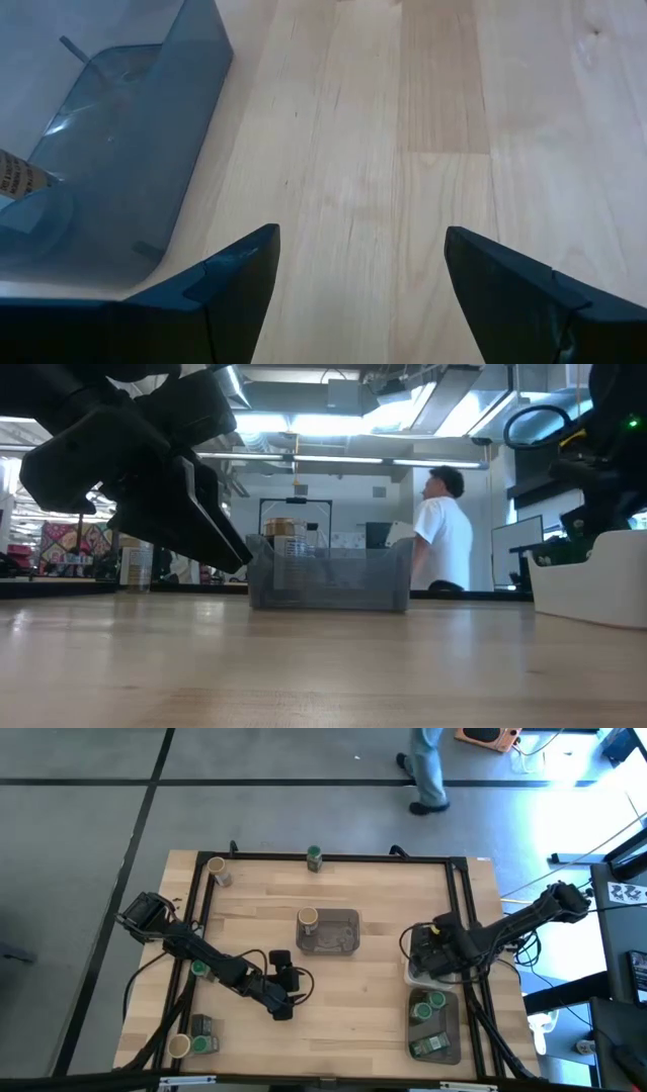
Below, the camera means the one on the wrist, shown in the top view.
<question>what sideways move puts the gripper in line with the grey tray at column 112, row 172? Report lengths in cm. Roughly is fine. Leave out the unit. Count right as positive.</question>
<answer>-10</answer>
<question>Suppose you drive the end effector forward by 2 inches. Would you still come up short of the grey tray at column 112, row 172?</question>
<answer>no</answer>
